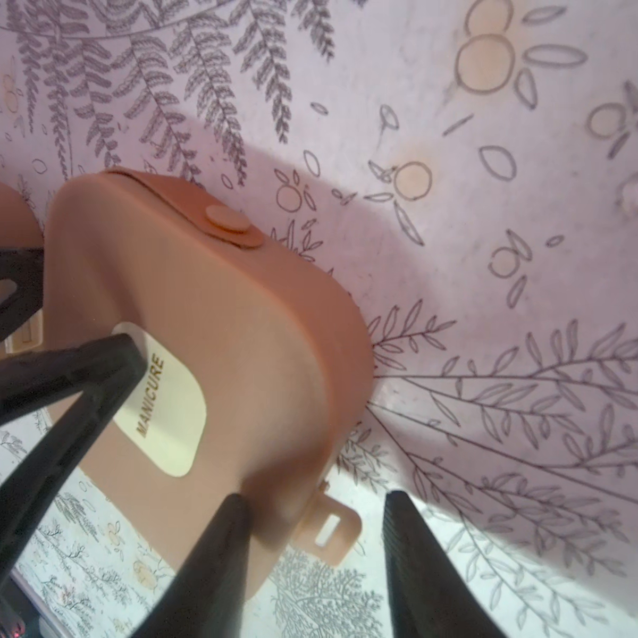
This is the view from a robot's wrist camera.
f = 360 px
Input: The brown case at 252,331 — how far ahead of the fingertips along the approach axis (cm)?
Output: 0.9 centimeters
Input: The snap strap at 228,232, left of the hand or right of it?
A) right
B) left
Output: B)
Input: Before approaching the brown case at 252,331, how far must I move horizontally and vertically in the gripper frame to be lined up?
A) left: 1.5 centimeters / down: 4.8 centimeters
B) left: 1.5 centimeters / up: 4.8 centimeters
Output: B)
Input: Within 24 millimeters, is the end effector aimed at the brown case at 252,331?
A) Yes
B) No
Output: B)
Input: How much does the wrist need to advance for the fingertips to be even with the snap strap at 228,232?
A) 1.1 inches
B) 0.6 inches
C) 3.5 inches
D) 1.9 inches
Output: A)
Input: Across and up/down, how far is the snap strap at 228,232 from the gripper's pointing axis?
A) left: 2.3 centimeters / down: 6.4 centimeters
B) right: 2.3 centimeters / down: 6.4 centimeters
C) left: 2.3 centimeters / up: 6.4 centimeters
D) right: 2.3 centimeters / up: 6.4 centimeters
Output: C)
